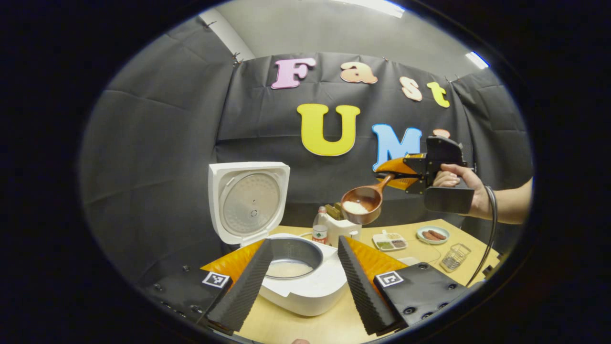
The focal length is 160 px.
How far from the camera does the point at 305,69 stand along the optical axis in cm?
80.3

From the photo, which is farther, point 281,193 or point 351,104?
point 351,104

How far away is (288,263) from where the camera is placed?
18.68 inches

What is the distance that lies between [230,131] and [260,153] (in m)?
0.27

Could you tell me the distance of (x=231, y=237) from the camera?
363 mm

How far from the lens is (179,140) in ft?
1.83

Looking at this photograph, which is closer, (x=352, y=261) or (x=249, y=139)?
(x=352, y=261)

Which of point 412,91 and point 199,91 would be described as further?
point 412,91

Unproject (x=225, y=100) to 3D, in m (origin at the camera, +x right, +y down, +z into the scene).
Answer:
(-0.550, -0.586, 0.832)

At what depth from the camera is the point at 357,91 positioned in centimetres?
79.2

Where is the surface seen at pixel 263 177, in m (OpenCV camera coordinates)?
(-0.116, 0.006, 0.418)

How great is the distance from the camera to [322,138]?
2.723ft

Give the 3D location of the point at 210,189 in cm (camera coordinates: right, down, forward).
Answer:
(-21.3, 3.8, 29.4)

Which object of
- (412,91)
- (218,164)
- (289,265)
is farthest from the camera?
(412,91)

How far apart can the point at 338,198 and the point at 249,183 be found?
60.7cm

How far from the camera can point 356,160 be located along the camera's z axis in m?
0.84

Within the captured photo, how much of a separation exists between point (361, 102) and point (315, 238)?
908 mm

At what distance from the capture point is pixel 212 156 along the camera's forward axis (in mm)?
798

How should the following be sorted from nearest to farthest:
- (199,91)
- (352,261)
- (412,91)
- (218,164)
(352,261), (218,164), (199,91), (412,91)

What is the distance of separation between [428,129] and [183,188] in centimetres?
158.5

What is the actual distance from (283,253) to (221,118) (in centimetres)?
95.9

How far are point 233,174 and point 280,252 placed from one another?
36.6 centimetres

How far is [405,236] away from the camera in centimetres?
67.3
